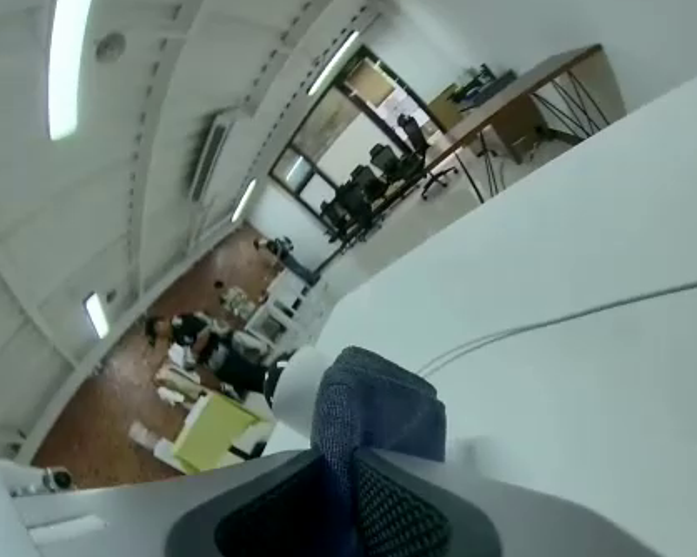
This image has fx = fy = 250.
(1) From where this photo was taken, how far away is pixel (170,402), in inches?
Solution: 125.8 in
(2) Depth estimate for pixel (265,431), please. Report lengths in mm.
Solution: 2228 mm
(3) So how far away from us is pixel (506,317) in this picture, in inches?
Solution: 7.8 in
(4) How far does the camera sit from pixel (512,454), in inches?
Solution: 4.4 in
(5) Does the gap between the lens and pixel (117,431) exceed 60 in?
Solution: Yes
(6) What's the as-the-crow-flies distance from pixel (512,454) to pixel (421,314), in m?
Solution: 0.205 m
